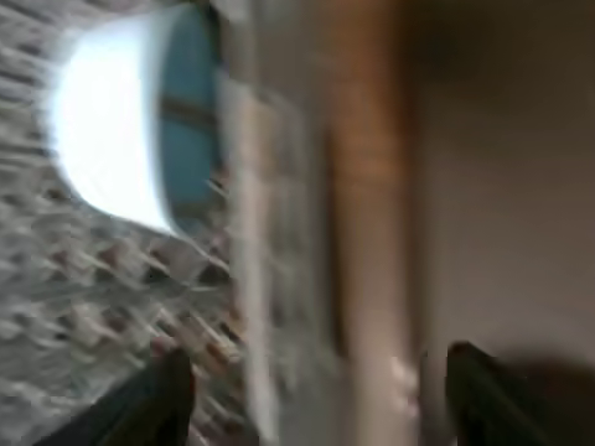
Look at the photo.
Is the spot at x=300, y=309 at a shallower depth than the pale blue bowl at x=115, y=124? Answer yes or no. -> No
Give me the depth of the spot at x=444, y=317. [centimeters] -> 23.9 cm
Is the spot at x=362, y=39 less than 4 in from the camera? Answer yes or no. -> No
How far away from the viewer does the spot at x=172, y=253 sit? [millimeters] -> 293 mm
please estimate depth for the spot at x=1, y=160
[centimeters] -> 35.1 cm
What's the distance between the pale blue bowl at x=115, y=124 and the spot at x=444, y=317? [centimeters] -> 20.4 cm
